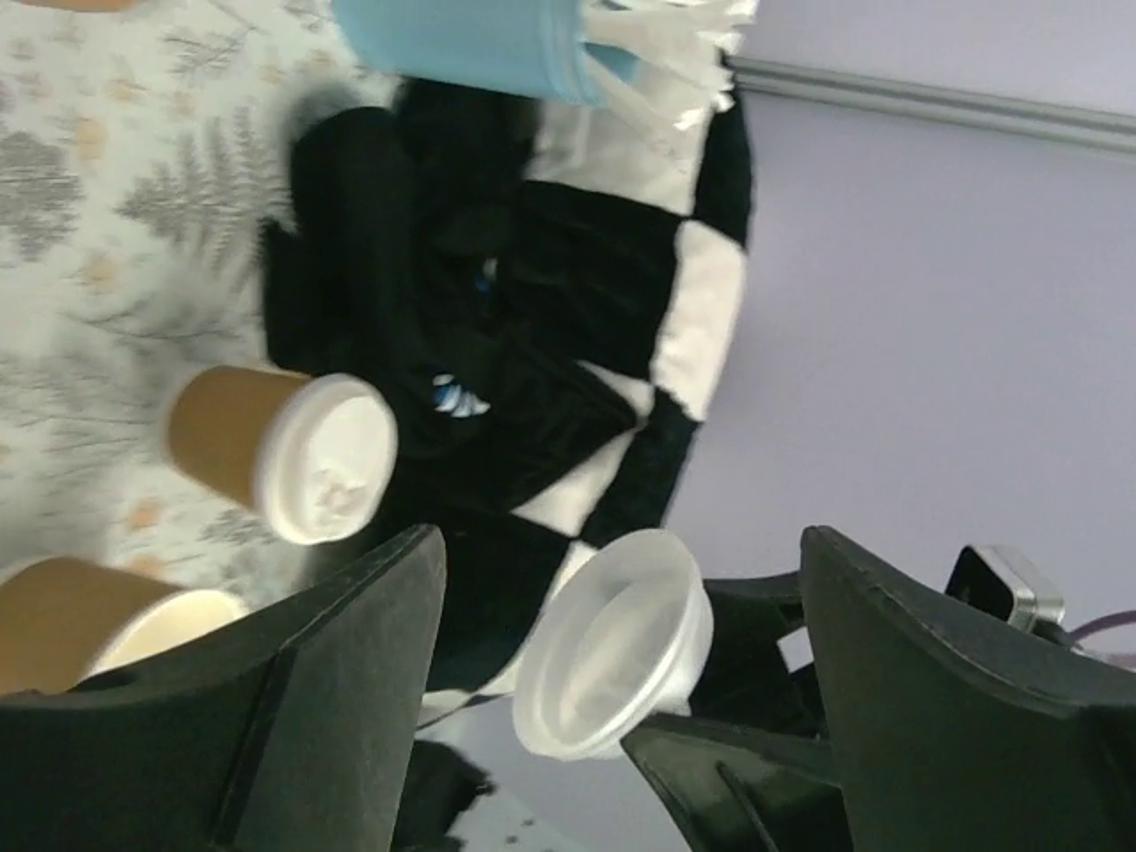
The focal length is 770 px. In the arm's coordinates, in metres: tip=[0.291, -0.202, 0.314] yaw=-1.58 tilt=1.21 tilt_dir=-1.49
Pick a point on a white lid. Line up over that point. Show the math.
White lid: pixel (618, 643)
Spot straight below the gripper: left of the picture
Gap right in the picture: about 0.046 m
Gap up in the picture: about -0.134 m
Picture right, in the arm's axes = (cos(yaw), sin(yaw)) = (cos(-1.58), sin(-1.58)) = (-0.009, -1.000)
Picture up, in the arm's axes = (-sin(yaw), cos(yaw)) = (1.000, -0.009)
Move = gap right * picture right + gap up * picture up = 0.046 * (-0.009, -1.000) + (-0.134) * (1.000, -0.009) = (-0.134, -0.045) m
New position = tip + move = (0.291, -0.202) + (-0.134, -0.045) = (0.157, -0.247) m
Length of the move = sqrt((-0.134)^2 + (-0.045)^2) = 0.141 m
Lined up before the move (within 0.02 m)? 0.141 >= 0.02, so no
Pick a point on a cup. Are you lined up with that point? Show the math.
Cup: pixel (274, 435)
Spot straight below the gripper: left of the picture
Gap right in the picture: about 0.091 m
Gap up in the picture: about -0.138 m
Picture right, in the arm's axes = (cos(yaw), sin(yaw)) = (cos(-1.58), sin(-1.58)) = (-0.009, -1.000)
Picture up, in the arm's axes = (-sin(yaw), cos(yaw)) = (1.000, -0.009)
Move = gap right * picture right + gap up * picture up = 0.091 * (-0.009, -1.000) + (-0.138) * (1.000, -0.009) = (-0.139, -0.090) m
New position = tip + move = (0.291, -0.202) + (-0.139, -0.090) = (0.152, -0.292) m
Length of the move = sqrt((-0.139)^2 + (-0.090)^2) = 0.166 m
Lined up (within 0.02 m)? 0.166 >= 0.02, so no
